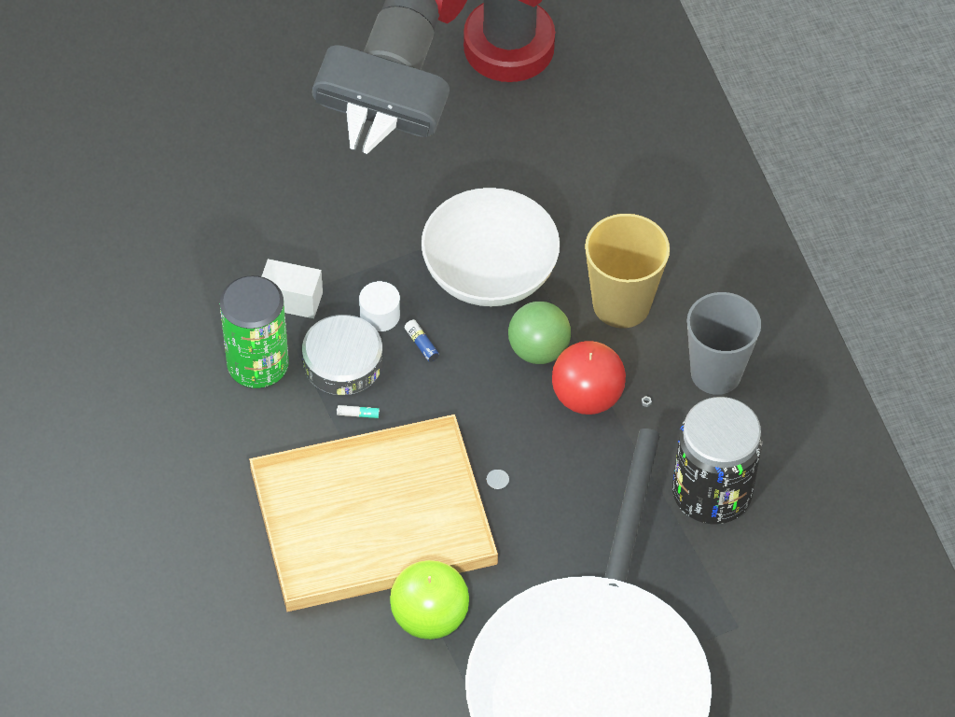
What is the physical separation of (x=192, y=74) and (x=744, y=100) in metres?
1.30

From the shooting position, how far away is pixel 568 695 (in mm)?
2679

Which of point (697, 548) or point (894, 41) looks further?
point (894, 41)

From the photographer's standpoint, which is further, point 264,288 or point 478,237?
point 478,237

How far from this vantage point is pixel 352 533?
2.78 meters

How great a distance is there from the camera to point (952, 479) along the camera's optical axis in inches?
149.78

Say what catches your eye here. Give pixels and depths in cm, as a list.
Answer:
- jar [717,460]: 269.1 cm
- battery [422,341]: 289.7 cm

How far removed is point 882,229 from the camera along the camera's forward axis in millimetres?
4043

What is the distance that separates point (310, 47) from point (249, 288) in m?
0.45

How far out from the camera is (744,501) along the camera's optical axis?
2.77 m

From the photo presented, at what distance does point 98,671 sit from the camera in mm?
2692

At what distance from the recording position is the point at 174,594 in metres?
2.74

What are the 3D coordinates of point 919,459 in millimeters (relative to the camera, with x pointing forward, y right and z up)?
(3821, 623, -143)

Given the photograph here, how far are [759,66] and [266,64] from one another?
1291 millimetres

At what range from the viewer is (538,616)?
2712 millimetres

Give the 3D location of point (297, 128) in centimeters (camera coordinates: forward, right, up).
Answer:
(307.2, -20.5, 26.1)

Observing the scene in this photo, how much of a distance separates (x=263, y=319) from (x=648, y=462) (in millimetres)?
421
